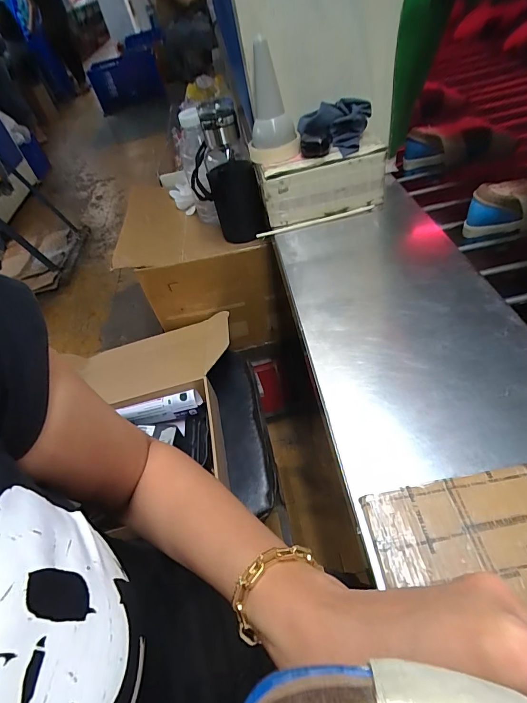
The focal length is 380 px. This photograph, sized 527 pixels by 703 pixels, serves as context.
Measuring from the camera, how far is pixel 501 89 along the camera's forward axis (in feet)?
3.588

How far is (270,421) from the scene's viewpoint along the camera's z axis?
51.16 inches

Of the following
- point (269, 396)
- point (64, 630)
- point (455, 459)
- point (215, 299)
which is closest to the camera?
point (64, 630)

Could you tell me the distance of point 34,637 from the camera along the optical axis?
0.467ft

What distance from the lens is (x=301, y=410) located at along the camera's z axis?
1.323 m

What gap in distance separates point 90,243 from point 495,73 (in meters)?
2.391

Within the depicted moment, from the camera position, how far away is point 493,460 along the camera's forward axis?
0.316 m

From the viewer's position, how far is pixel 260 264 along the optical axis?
0.786 meters

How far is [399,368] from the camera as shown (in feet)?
1.312

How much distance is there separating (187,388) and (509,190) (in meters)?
0.583

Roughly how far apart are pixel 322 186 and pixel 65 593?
0.584m

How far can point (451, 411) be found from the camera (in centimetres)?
35.9

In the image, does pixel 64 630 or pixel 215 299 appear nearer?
pixel 64 630

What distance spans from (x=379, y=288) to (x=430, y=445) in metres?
0.230

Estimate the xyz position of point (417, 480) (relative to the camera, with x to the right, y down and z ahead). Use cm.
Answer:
(12.9, 10.8, 31.6)

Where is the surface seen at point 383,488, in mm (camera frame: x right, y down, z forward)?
(100, 114, 316)

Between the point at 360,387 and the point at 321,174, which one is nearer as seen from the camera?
the point at 360,387

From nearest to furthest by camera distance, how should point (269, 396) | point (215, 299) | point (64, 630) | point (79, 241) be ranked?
1. point (64, 630)
2. point (215, 299)
3. point (269, 396)
4. point (79, 241)

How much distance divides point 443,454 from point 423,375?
3.50 inches

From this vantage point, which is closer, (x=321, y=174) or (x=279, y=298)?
(x=321, y=174)

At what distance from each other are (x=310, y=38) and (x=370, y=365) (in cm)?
42.4

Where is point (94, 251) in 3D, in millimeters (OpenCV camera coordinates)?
(-1115, -662, 2497)

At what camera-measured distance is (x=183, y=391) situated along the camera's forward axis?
0.630 metres
